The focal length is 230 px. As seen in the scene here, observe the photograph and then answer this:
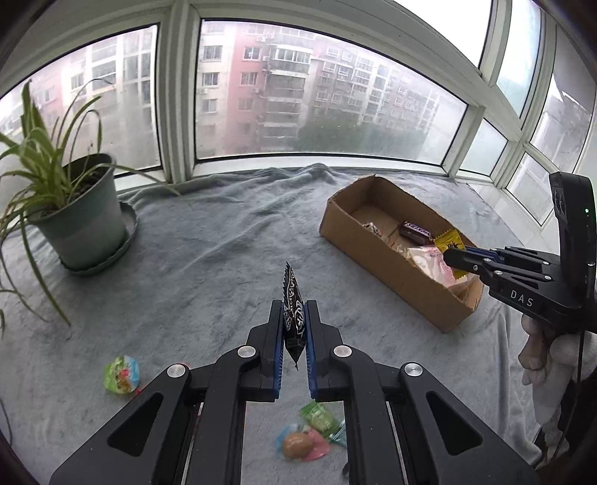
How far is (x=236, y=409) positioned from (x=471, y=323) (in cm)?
37.7

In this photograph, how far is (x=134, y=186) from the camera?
1.091 feet

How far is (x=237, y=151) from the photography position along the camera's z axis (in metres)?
0.420

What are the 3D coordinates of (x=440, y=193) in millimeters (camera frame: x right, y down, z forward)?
(433, -162, 566)

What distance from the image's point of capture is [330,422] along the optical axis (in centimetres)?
16.7

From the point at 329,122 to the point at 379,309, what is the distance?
39.8 centimetres

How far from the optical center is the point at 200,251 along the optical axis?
282 mm

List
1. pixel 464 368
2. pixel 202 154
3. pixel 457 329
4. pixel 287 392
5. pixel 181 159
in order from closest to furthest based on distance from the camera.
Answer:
1. pixel 287 392
2. pixel 464 368
3. pixel 457 329
4. pixel 181 159
5. pixel 202 154

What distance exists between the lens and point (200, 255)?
27.7 centimetres

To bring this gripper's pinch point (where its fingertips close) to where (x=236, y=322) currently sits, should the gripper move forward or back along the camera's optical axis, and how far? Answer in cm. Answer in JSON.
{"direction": "forward", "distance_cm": 9.7}

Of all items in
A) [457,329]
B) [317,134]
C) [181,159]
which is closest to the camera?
[457,329]

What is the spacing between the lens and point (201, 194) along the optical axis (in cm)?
36.2

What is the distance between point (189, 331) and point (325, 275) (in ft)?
0.581

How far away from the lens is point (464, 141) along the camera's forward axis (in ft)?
1.920

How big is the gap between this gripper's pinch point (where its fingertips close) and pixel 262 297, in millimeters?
132

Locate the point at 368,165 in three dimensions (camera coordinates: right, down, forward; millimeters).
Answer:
(187, -209, 535)

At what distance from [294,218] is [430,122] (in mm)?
566

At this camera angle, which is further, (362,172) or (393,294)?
(362,172)

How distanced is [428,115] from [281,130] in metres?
0.459

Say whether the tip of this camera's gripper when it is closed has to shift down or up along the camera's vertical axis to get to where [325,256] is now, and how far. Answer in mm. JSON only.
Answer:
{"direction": "up", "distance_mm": 24}

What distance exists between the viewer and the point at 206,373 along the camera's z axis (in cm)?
6.6

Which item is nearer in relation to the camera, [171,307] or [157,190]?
[171,307]

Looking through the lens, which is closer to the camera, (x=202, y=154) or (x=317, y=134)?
(x=202, y=154)

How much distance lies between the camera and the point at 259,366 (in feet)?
0.233

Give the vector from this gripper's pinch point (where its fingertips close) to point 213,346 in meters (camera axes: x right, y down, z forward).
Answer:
(-0.080, 0.063, 0.074)

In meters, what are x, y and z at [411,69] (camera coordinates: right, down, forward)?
(0.285, -0.436, 0.376)

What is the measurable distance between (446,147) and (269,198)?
2.323 ft
